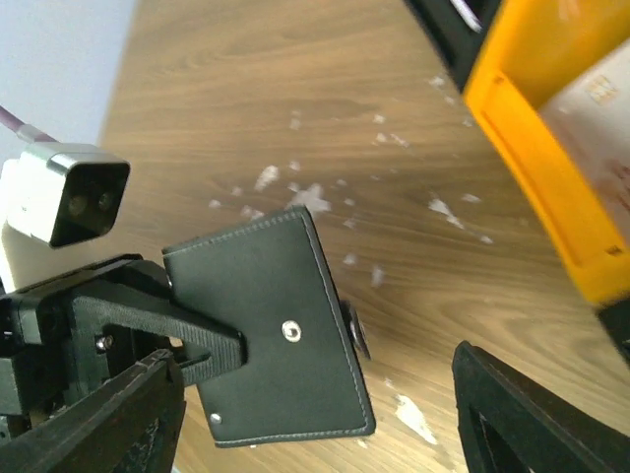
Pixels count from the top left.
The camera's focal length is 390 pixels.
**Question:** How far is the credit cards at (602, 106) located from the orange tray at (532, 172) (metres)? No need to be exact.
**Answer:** 0.05 metres

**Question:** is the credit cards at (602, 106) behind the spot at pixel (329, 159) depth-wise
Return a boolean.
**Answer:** false

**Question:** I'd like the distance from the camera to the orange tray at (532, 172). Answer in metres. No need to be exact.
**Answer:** 0.17 metres

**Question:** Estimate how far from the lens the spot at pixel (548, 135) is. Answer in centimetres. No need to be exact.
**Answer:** 16 centimetres

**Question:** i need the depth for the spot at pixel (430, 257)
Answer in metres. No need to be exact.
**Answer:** 0.23 metres

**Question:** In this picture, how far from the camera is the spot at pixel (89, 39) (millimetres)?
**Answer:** 620 millimetres

